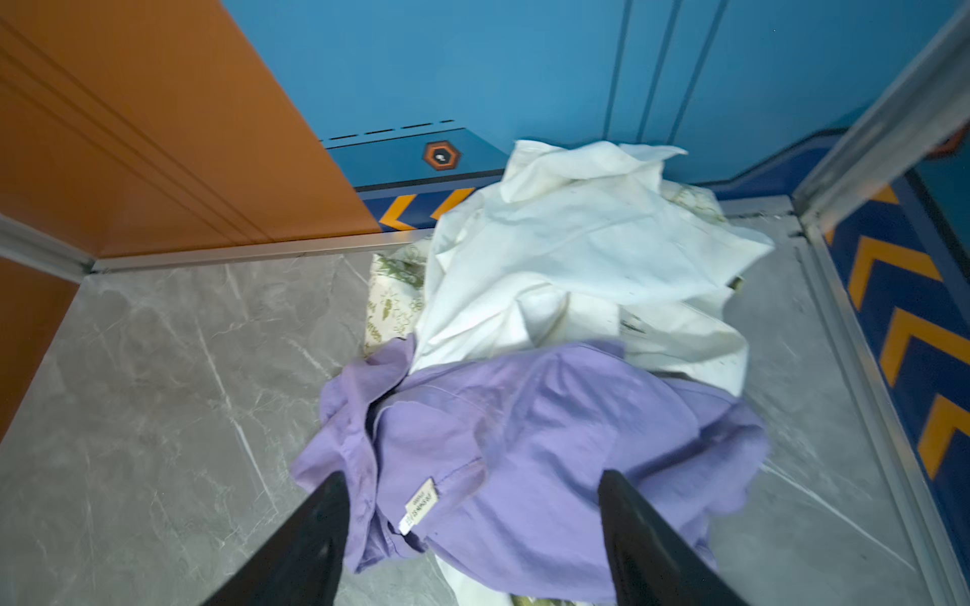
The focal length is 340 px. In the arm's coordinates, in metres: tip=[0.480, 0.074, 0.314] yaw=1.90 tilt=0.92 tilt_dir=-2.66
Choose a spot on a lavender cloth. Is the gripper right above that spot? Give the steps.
Lavender cloth: at (513, 427)
Going straight down, the gripper lands at: (516, 473)
Gap right in the image ≈ 0.001 m
Gap up in the image ≈ 0.026 m
Image right, in the arm's axes = (cos(yaw), sin(yaw)) = (cos(1.90), sin(1.90)) = (-0.323, 0.946)
Image up, in the arm's axes = (-sin(yaw), cos(yaw)) = (-0.946, -0.323)
Move = gap right * image right + gap up * image up = 0.001 * (-0.323, 0.946) + 0.026 * (-0.946, -0.323) = (-0.025, -0.007) m
Goal = tip + move = (0.480, 0.074) + (-0.025, -0.007) = (0.455, 0.067) m
Distance to move = sqrt((-0.025)^2 + (-0.007)^2) = 0.026 m
Lined up (within 0.02 m)? 0.026 >= 0.02, so no
